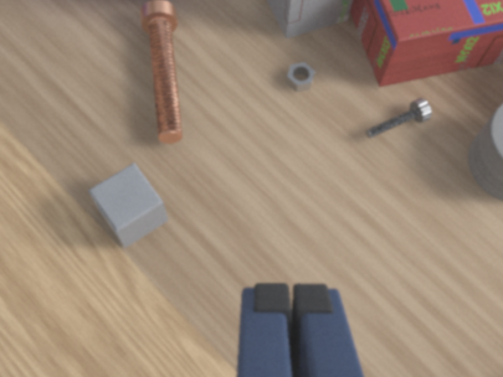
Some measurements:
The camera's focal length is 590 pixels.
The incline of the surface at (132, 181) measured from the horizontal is 0 deg.
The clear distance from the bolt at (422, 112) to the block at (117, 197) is 10.7 centimeters.
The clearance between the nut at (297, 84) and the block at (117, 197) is 9.2 centimeters.
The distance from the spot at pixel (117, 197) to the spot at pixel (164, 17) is 10.6 centimeters.
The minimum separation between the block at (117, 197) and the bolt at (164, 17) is 2.1 centimeters.
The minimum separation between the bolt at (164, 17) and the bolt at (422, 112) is 9.0 centimeters.
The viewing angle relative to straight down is 24 deg.
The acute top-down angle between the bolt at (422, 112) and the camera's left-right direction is 27 deg.
